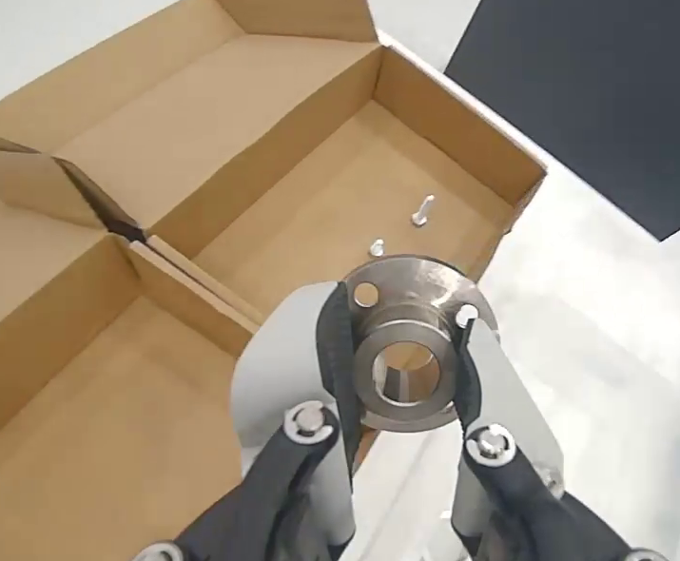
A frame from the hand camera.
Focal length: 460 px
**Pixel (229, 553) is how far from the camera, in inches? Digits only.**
2.6

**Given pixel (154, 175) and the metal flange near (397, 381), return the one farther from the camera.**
pixel (154, 175)

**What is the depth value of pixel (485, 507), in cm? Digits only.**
8.1

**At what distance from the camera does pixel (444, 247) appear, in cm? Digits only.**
46.6

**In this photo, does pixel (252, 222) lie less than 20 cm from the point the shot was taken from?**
No

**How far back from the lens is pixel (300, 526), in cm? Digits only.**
7.9

